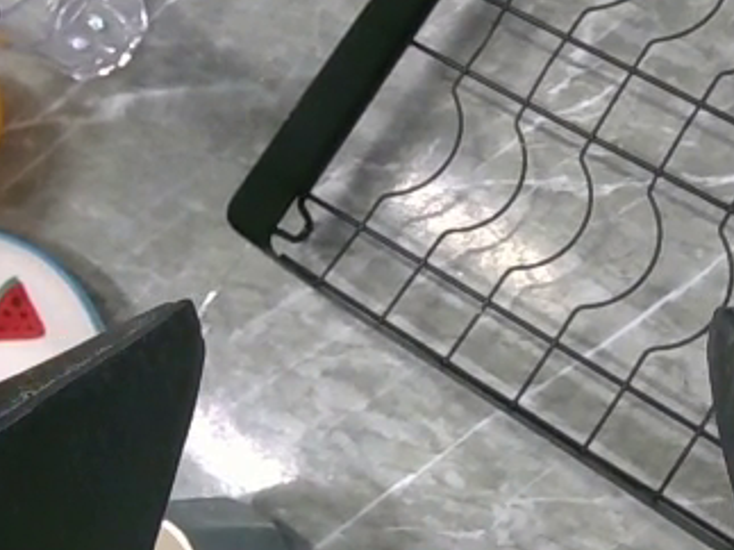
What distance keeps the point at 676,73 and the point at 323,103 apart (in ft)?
0.56

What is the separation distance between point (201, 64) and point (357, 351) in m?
0.18

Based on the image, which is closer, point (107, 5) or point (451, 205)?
point (451, 205)

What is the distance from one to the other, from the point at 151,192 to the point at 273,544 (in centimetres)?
19.6

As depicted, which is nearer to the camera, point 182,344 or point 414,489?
point 182,344

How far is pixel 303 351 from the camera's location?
0.45 metres

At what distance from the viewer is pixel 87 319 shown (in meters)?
0.46

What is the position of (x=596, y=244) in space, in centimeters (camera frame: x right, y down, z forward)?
(10.8, -1.4, 41.1)

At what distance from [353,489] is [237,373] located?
0.267ft

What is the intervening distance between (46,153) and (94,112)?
3.4 centimetres

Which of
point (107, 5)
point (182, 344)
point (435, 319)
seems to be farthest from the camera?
point (107, 5)

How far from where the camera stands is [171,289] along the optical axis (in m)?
0.47

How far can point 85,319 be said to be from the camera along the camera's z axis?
0.46m

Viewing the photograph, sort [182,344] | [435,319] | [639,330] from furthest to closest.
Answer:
[435,319], [639,330], [182,344]

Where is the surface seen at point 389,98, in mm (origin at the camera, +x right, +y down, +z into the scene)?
(12, -90, 455)

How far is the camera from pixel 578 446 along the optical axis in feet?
1.24

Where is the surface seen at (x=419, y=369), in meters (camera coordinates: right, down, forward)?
(0.026, 0.044, 0.427)

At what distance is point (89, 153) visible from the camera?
50.1cm

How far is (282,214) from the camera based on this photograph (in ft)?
1.39

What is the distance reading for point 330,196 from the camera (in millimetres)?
455

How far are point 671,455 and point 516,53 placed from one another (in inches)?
8.16

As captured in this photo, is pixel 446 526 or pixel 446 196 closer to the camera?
pixel 446 526

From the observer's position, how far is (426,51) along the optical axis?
0.44m
